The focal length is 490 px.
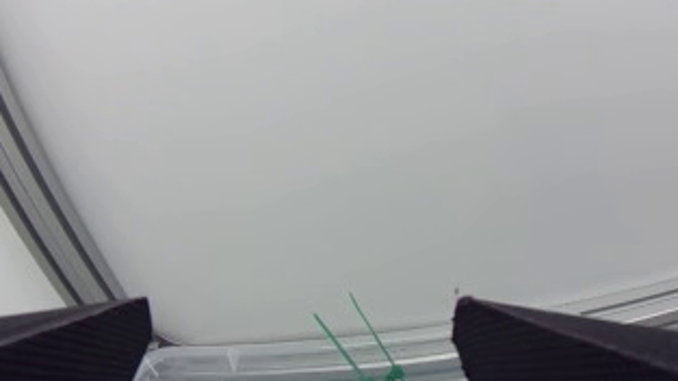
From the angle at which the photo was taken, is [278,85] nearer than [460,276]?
Yes

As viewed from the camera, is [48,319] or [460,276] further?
[460,276]

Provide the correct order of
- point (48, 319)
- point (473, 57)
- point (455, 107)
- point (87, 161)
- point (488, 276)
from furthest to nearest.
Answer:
point (488, 276)
point (87, 161)
point (455, 107)
point (473, 57)
point (48, 319)

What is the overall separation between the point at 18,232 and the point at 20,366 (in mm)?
362

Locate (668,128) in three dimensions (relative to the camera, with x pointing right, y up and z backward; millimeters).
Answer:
(258, 46, -320)

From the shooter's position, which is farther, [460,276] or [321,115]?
[460,276]

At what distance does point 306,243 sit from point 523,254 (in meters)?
0.18

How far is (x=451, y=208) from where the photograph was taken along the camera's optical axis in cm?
37.1

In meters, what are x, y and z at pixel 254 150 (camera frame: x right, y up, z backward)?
(-0.061, 0.029, -0.350)

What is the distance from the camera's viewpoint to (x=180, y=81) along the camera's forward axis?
321 mm

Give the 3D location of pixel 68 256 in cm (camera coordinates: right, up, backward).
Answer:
(-22.9, -5.7, -37.0)

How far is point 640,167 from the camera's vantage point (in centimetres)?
34.1

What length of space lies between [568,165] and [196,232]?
30.3 cm

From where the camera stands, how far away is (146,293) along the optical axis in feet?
1.46

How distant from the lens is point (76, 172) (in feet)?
1.21

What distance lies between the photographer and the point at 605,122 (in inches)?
12.66

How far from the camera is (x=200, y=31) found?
0.986 ft

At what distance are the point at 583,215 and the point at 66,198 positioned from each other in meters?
0.43

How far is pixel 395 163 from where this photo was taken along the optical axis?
13.81 inches

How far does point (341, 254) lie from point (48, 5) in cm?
29.9

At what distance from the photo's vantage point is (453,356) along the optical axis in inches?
15.79

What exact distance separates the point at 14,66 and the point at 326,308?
1.114 feet

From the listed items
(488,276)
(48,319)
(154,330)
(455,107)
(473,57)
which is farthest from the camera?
(154,330)
